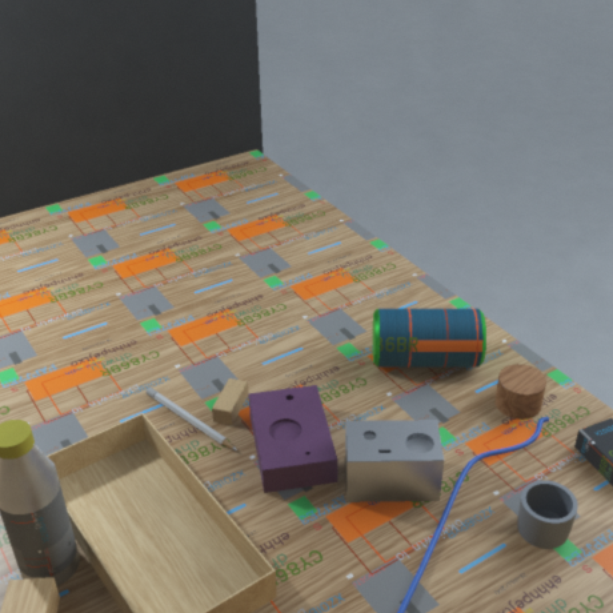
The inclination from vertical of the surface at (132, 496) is 90 deg.
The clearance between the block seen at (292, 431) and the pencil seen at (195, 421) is 19 mm.
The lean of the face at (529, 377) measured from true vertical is 90 deg.
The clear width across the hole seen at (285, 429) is 32 mm.
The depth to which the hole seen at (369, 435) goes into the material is 4 mm.
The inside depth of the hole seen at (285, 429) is 4 mm.
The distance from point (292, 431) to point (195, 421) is 109 mm.
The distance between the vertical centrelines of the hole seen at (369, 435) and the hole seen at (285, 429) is 87 mm.
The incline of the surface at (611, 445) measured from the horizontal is 0 deg.
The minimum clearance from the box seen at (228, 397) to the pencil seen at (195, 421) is 11 mm.
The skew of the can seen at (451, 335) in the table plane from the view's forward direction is 88 deg.
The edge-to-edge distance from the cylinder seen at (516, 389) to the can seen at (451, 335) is 30 mm.
